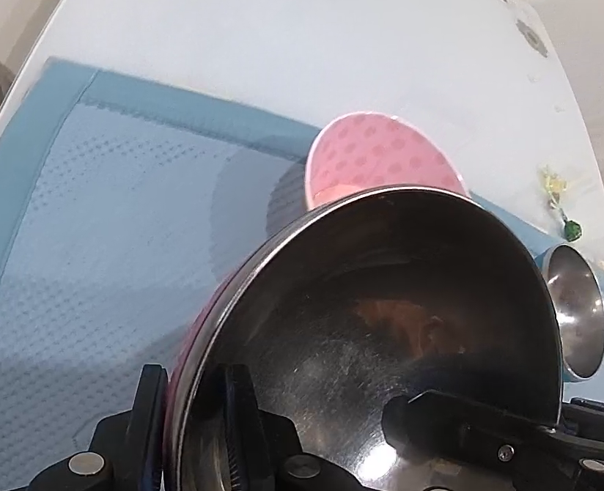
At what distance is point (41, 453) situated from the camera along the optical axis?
0.177m

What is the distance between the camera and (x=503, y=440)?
120 mm

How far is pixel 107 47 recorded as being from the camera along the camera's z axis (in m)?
0.300

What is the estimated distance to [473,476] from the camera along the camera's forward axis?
14.4 centimetres

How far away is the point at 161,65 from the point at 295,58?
0.409 ft

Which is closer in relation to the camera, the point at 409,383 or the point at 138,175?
the point at 409,383

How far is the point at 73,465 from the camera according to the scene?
68 millimetres

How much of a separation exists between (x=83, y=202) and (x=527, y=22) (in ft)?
2.652

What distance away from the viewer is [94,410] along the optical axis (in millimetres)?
196

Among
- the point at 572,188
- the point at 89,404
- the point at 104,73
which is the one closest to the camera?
the point at 89,404

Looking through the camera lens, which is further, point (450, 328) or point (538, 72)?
point (538, 72)

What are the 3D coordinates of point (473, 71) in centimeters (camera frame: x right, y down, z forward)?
(22.3, -21.2, 50.6)

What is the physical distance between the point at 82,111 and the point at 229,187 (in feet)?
0.349

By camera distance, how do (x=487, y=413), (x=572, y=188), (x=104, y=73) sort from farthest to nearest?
(x=572, y=188), (x=104, y=73), (x=487, y=413)

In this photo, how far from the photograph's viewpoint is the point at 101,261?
22.3 centimetres

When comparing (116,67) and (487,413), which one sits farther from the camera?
(116,67)

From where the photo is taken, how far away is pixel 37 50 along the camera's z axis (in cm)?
27.3

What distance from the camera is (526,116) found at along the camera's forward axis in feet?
1.713

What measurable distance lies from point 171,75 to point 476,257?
26.3 centimetres

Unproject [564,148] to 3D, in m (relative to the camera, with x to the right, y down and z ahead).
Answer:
(0.374, -0.133, 0.543)

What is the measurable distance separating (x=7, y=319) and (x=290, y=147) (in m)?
0.204

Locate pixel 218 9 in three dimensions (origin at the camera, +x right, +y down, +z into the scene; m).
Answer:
(-0.066, -0.216, 0.367)

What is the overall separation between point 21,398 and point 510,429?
213 millimetres
